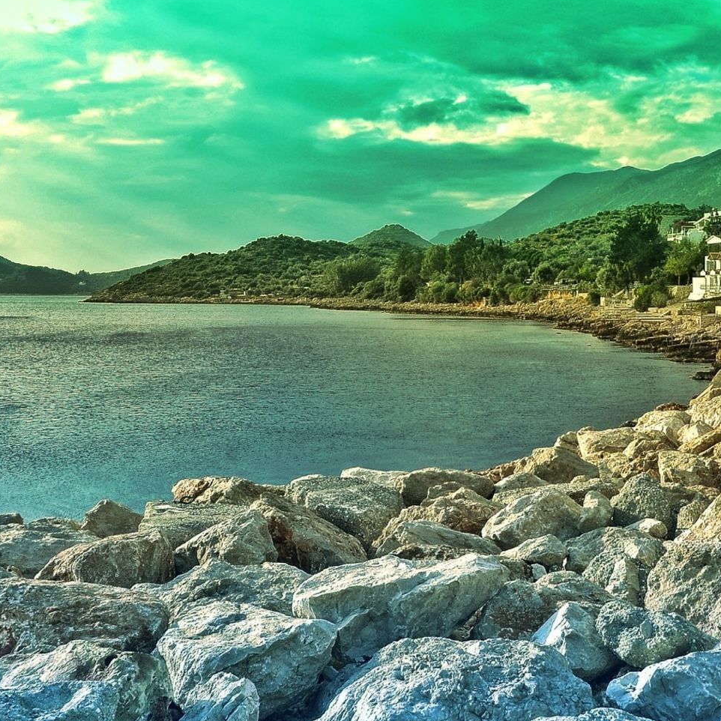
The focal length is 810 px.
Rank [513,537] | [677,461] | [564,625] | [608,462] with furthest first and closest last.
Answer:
1. [608,462]
2. [677,461]
3. [513,537]
4. [564,625]

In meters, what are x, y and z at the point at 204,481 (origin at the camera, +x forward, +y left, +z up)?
(12.02, 2.30, -1.78)

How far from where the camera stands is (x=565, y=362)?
4768 centimetres

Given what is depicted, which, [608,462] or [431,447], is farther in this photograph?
[431,447]

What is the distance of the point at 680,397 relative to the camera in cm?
3337

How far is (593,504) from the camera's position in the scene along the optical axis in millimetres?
8512

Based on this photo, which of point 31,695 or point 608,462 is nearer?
point 31,695

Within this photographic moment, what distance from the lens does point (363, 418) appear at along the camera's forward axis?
28.5 meters

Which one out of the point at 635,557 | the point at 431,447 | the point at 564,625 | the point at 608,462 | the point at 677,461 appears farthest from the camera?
the point at 431,447

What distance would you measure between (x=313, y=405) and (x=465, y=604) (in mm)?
25933

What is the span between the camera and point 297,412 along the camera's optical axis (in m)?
29.4

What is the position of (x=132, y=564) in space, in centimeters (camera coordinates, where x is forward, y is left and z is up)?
(694, 193, -173)

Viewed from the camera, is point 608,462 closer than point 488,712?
No

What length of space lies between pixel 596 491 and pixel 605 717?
18.6ft

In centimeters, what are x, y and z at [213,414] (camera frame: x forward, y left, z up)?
(2961, 533, -195)

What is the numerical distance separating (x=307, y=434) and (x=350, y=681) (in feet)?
67.4

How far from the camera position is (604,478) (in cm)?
1249

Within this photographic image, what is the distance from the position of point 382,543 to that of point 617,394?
28.2 meters

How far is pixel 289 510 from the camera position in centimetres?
880

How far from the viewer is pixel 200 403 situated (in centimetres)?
3217

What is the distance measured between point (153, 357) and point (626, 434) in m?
41.4

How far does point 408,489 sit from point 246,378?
30739mm

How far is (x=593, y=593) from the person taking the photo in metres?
5.98
